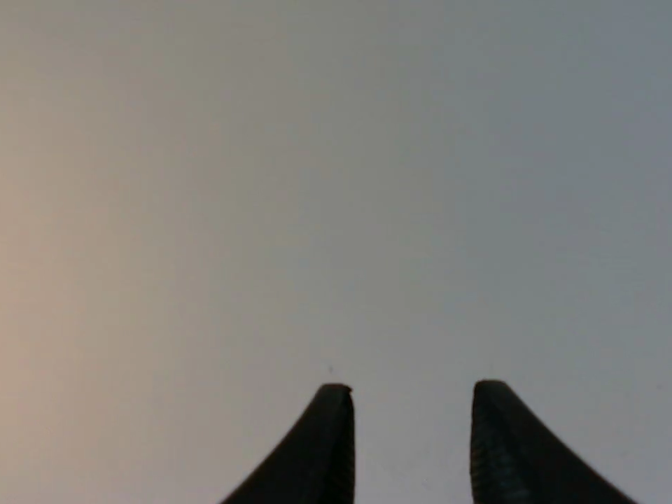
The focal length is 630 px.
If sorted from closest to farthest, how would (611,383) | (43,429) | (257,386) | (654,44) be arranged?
(654,44) < (611,383) < (257,386) < (43,429)

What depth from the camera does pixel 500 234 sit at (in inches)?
21.82

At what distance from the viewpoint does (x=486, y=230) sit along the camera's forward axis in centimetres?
55.7

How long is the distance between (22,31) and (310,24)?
28.8 cm

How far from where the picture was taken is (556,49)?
518mm

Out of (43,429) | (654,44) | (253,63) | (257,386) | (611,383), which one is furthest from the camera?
(43,429)

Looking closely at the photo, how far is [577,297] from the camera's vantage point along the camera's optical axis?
21.37 inches

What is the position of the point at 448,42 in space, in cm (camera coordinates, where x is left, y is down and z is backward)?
(-9.6, -18.0, -54.2)

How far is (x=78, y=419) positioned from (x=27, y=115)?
0.319 metres

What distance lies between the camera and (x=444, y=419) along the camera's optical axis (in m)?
0.597

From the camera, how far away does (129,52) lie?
0.624m

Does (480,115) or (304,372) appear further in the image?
(304,372)

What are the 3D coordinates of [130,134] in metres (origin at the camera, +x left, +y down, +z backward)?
(0.197, -0.113, -0.636)

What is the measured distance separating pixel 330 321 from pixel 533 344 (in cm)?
19.1

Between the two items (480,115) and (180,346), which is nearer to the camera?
(480,115)

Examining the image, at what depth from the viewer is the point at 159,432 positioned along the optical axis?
26.73 inches

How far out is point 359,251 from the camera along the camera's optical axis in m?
0.592

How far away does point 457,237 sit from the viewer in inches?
22.26

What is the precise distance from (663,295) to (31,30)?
2.082ft

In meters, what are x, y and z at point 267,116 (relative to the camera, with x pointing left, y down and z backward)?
(0.062, -0.125, -0.596)

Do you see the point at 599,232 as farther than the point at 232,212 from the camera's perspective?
No

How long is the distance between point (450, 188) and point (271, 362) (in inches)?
9.69

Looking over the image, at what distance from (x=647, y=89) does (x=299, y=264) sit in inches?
13.36
